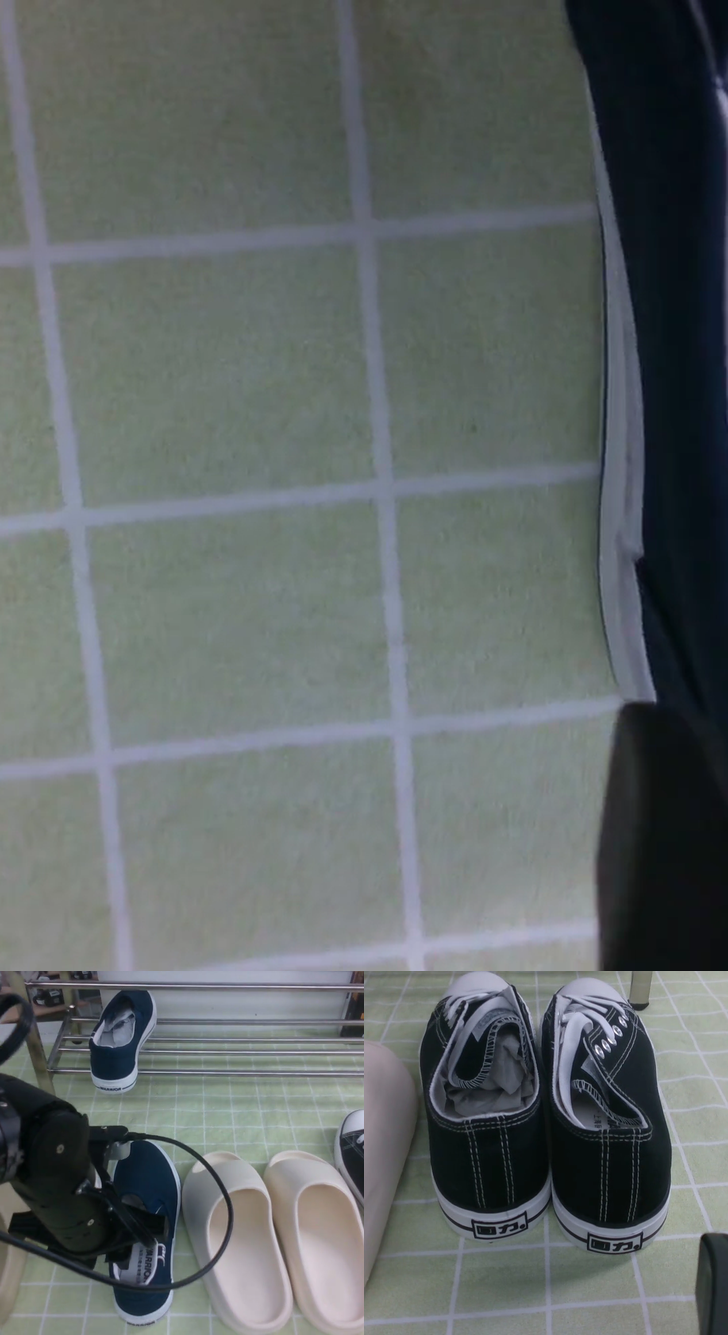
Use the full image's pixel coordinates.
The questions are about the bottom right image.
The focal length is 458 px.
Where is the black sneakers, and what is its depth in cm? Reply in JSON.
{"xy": [544, 1174], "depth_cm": 24.9}
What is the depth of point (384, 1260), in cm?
25.8
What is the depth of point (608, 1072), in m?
0.21
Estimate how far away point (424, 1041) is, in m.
0.26
